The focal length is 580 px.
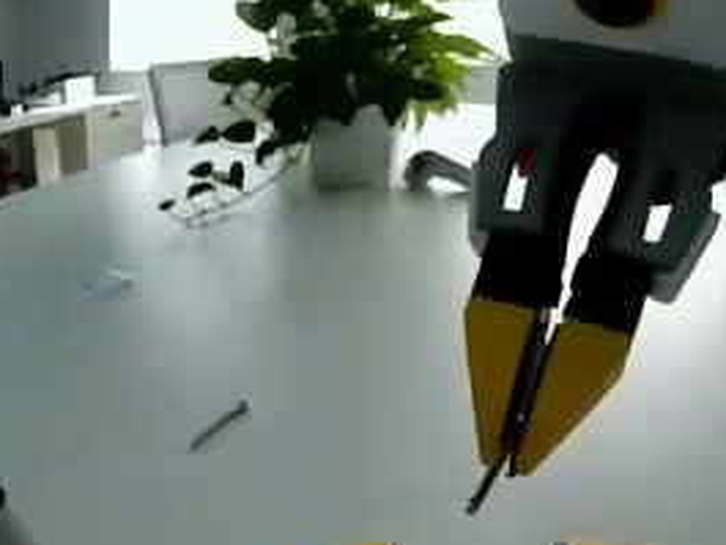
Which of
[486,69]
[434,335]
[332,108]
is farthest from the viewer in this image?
[486,69]

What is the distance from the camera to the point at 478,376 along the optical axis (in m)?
0.159

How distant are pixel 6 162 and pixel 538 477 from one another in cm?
386.4

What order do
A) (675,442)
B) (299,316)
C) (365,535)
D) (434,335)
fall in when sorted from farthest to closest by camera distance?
(299,316), (434,335), (675,442), (365,535)

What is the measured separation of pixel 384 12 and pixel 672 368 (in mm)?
663

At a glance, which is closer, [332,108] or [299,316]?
[299,316]

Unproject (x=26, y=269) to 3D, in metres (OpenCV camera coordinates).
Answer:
(-0.407, -0.006, 0.610)

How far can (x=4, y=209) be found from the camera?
0.881 meters

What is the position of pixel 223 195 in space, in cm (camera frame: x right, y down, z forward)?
(-21.3, -11.5, 85.5)

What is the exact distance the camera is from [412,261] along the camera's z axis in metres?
0.597

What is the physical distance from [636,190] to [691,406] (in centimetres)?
25.5

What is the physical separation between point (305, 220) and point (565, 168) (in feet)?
1.889

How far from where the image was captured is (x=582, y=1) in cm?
13.8

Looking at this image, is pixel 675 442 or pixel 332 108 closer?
pixel 675 442

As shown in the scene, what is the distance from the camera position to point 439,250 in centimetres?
62.3

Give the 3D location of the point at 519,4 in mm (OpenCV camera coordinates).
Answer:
(43, -80, 154)

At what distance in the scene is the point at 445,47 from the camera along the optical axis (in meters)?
0.755

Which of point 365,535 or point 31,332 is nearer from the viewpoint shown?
point 365,535

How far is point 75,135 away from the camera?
291.6 centimetres

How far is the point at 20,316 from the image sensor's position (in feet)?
1.634

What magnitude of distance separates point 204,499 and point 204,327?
20.4 cm

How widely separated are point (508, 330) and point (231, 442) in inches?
9.06

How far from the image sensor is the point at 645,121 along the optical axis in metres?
0.166
